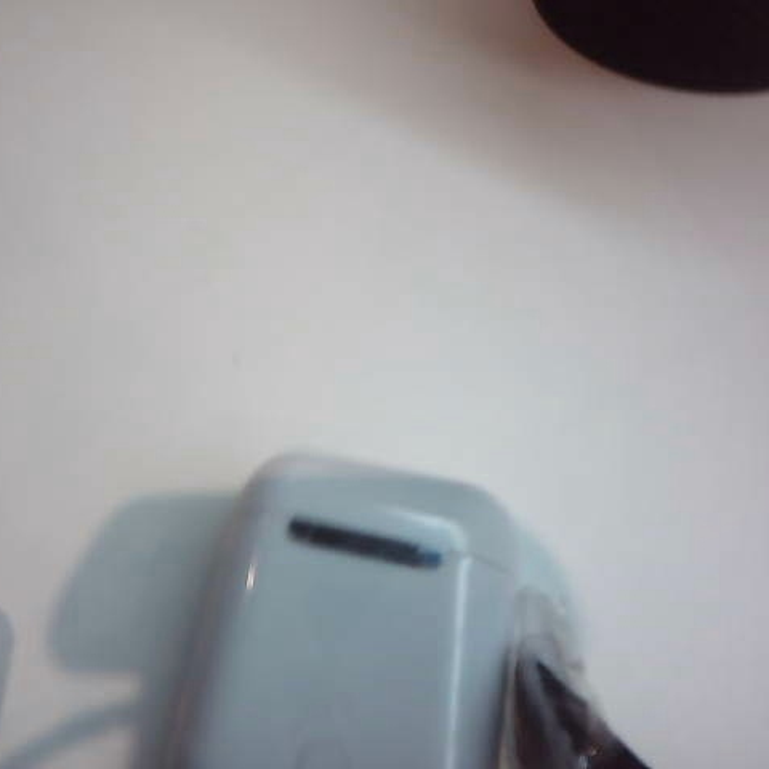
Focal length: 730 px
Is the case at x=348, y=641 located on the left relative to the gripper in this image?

No

